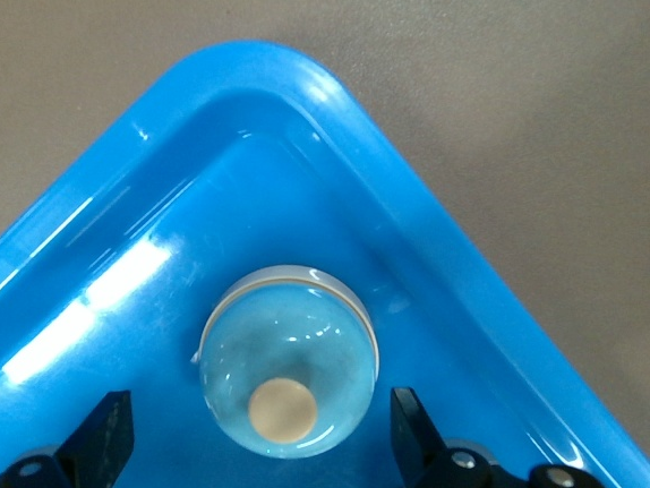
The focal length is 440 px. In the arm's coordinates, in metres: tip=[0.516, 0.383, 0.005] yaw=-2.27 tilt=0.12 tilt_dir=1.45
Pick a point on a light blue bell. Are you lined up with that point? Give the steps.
Light blue bell: at (288, 374)
Spot straight below the gripper: (261, 396)
Offset right in the picture ≈ 0.013 m
Offset up in the picture ≈ 0.025 m
Picture right, in the arm's axes = (cos(yaw), sin(yaw)) = (cos(-2.27), sin(-2.27)) = (-0.644, -0.765)
Picture up, in the arm's axes = (-sin(yaw), cos(yaw)) = (0.765, -0.644)
Move = offset right × picture right + offset up × picture up = 0.013 × (-0.644, -0.765) + 0.025 × (0.765, -0.644) = (0.011, -0.026) m
Goal = tip + move = (0.516, 0.383) + (0.011, -0.026) = (0.527, 0.357) m
Distance to move = √(0.011² + (-0.026)²) = 0.028 m
Lined up (within 0.02 m)? 0.028 ≥ 0.02, so no
